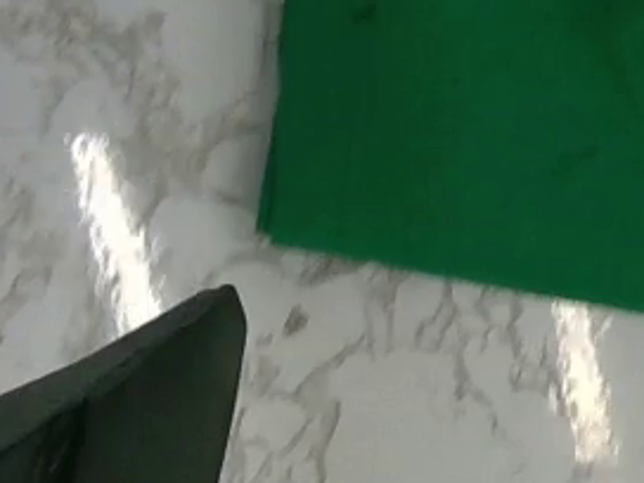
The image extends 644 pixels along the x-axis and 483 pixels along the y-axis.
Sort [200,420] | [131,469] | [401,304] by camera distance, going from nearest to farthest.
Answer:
[131,469]
[200,420]
[401,304]

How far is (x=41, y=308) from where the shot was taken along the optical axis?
0.246 m

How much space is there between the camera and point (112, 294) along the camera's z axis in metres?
0.246

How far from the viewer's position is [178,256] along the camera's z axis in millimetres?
244

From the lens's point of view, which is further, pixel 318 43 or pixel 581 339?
pixel 581 339

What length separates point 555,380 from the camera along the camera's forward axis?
0.838ft

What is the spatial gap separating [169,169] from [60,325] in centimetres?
4.8

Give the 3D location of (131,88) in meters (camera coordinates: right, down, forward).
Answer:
(-0.045, -0.037, 0.234)

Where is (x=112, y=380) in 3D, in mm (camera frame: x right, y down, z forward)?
(-23, 15, 109)

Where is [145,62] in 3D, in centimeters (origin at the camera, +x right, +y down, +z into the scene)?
(-4.2, -4.3, 23.3)

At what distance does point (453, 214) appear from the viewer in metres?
0.239

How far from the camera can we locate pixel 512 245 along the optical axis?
24.2 centimetres

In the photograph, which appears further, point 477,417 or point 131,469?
point 477,417

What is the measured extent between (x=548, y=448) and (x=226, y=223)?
0.360 ft

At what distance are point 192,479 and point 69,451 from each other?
0.038 m

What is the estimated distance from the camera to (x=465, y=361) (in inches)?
9.97

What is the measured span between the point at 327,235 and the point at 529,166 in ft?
0.179

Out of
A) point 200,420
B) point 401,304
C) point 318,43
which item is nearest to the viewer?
point 200,420

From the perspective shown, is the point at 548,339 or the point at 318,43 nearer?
the point at 318,43

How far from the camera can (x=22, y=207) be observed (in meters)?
0.240

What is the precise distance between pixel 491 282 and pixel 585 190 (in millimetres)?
35

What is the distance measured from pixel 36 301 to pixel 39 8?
7.2cm

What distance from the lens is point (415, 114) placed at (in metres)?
0.232
